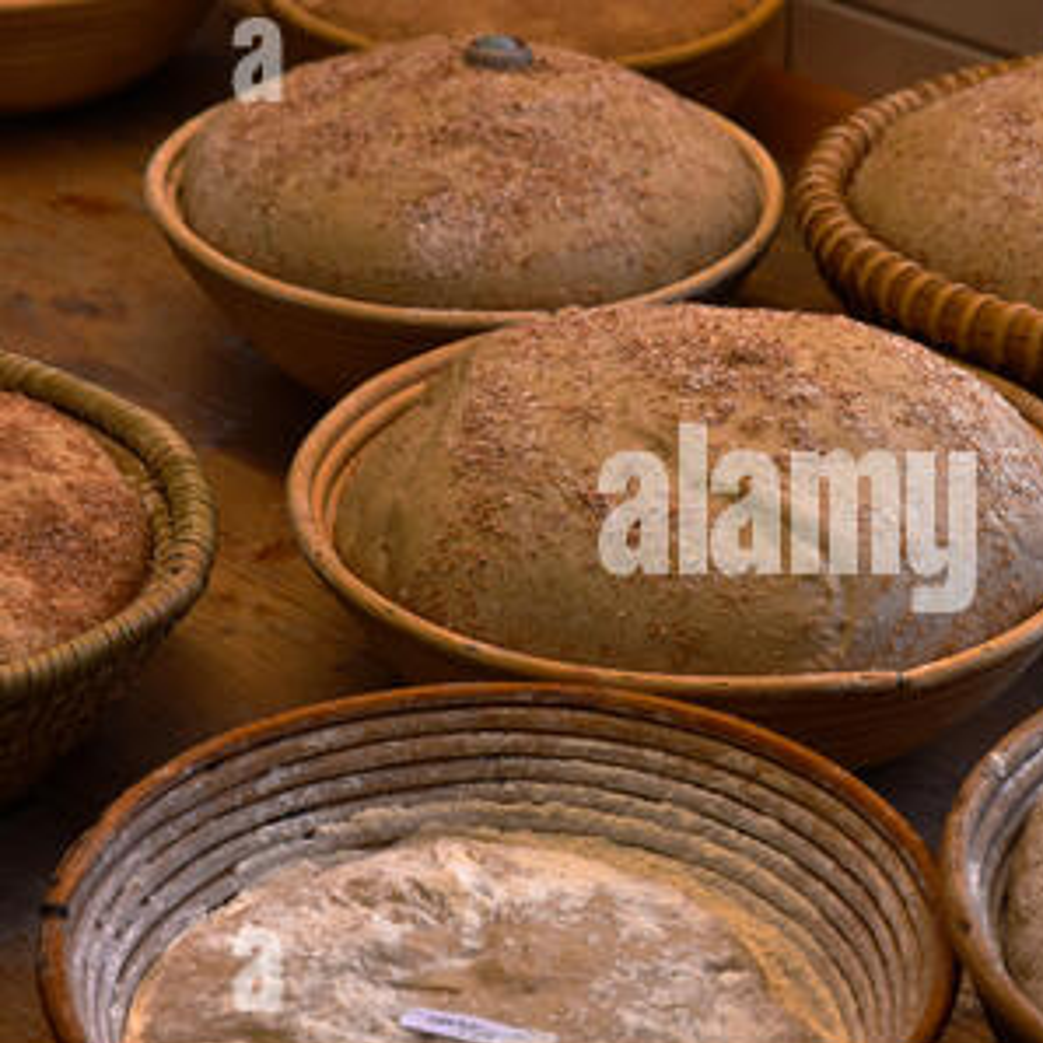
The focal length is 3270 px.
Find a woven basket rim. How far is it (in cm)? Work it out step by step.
Position in the image: (495, 698)
Edge pixels: (68, 852), (887, 803)
Span in pixels = √((887 − 68)² + (852 − 803)²) = 820 px
Physical span ≈ 22.4 cm
Distance from the camera = focal length × physical span ÷ span in pixels = 3270 × 22.4 ÷ 820 = 89.3 cm
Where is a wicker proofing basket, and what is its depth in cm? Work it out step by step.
Position in the image: (509, 785)
Edge pixels: (89, 834), (922, 848)
Span in pixels = √((922 − 89)² + (848 − 834)²) = 833 px
Physical span ≈ 23.1 cm
Distance from the camera = focal length × physical span ÷ span in pixels = 3270 × 23.1 ÷ 833 = 90.7 cm
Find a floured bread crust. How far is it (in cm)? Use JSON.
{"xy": [624, 390], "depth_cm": 103.2}
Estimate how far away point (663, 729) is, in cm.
91.8
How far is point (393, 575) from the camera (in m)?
1.017
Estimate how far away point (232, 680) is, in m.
1.102
